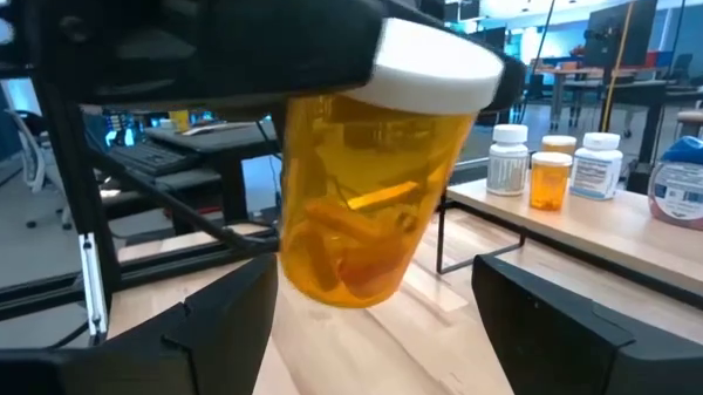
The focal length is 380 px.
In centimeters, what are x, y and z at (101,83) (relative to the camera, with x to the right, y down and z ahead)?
(-5.9, -2.7, 8.8)

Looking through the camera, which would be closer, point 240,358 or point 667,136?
point 240,358

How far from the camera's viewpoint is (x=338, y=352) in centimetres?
46.0

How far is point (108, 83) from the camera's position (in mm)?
88

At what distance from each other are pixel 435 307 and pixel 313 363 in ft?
0.642

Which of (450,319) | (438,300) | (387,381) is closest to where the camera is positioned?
(387,381)

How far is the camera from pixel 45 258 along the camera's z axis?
251.9cm

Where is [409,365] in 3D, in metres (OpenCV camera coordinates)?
(0.067, 0.194, 0.435)

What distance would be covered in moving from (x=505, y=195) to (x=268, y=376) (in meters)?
0.391

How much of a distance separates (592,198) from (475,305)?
8.38 inches

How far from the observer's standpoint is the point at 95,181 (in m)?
0.559

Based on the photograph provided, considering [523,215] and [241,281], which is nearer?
[241,281]

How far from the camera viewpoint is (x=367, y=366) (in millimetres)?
435

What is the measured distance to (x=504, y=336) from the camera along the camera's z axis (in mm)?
90

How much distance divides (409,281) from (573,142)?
0.323m

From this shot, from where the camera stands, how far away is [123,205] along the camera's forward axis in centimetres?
89.9

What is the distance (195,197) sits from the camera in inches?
39.73

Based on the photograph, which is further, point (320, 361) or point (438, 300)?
point (438, 300)

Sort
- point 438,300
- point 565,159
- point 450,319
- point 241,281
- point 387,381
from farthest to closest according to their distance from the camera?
point 438,300
point 450,319
point 565,159
point 387,381
point 241,281

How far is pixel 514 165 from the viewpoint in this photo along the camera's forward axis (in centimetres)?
52.4

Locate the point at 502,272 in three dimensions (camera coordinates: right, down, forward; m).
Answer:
(0.036, 0.018, 0.092)

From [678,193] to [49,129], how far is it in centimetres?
78.1

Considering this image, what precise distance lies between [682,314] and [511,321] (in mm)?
599
